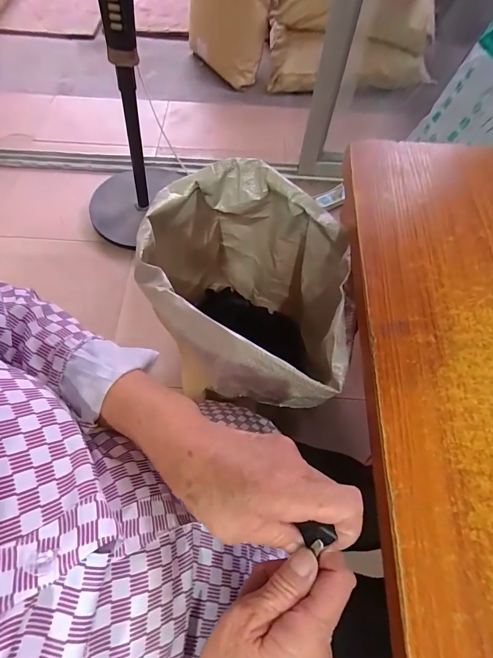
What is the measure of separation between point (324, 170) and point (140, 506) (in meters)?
1.311

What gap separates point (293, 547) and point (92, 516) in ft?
0.423

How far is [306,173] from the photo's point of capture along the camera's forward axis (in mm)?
1324

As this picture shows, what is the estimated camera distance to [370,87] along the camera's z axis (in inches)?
57.35

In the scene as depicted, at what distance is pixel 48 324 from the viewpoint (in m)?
0.281

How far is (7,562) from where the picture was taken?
15.5 centimetres

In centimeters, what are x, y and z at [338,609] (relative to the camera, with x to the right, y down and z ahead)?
(5.3, 16.3, 19.5)

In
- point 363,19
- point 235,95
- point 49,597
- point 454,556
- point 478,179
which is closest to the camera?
point 49,597

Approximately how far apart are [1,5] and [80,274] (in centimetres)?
167.3

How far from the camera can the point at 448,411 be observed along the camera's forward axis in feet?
1.139

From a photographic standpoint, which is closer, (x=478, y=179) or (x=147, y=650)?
(x=147, y=650)

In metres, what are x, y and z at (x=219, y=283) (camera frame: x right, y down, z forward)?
(-0.070, -0.108, 0.902)

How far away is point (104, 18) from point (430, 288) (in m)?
0.910

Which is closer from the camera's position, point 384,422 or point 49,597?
point 49,597

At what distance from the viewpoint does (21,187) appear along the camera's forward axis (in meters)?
1.309

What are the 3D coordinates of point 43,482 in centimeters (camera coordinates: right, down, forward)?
(-11.3, 8.6, 18.3)

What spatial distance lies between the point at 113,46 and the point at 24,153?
2.486 feet

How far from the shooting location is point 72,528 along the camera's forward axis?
0.576 ft

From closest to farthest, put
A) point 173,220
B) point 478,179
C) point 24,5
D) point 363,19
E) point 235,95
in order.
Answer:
point 478,179
point 173,220
point 363,19
point 235,95
point 24,5

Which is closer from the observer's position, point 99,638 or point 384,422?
point 99,638

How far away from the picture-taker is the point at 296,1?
1.423m

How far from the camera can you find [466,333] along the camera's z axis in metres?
0.390

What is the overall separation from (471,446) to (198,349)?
318 millimetres
